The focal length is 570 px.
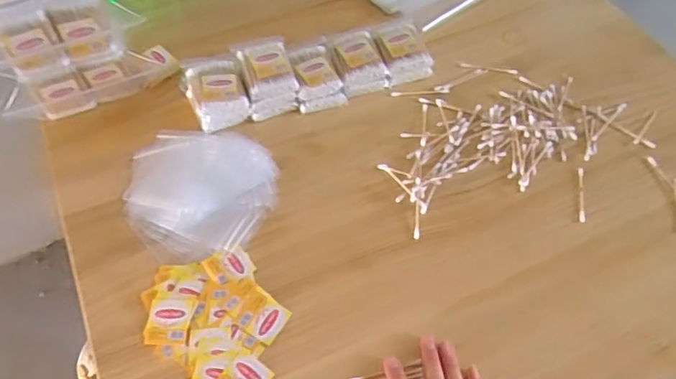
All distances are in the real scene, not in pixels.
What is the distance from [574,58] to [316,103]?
34.5 centimetres

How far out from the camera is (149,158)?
0.65 metres

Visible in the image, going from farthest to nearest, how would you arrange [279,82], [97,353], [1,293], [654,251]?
[1,293] → [279,82] → [654,251] → [97,353]

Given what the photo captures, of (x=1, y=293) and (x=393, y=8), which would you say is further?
(x=1, y=293)

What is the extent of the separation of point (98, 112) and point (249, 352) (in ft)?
1.17

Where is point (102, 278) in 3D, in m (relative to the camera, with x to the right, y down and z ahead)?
(-0.239, 0.091, 0.578)

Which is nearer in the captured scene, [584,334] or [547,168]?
[584,334]

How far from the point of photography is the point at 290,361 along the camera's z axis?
20.74 inches

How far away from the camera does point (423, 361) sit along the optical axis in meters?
0.51

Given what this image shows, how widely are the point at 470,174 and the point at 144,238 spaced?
1.187 feet

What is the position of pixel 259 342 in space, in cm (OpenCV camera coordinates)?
(-7.4, 14.4, 53.7)

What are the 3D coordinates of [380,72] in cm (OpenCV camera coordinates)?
(5.1, -14.2, 69.0)

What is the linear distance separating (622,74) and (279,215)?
46.8 cm

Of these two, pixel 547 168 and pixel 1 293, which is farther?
pixel 1 293

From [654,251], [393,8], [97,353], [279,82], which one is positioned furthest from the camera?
[393,8]

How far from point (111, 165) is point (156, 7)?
0.987ft

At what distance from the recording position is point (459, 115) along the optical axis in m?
0.69

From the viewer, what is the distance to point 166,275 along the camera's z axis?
0.57m

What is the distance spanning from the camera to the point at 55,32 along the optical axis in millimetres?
600

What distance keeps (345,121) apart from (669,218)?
1.217ft

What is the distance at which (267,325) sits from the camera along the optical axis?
0.55 meters

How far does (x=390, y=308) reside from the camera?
21.76 inches

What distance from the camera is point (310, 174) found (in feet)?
2.10
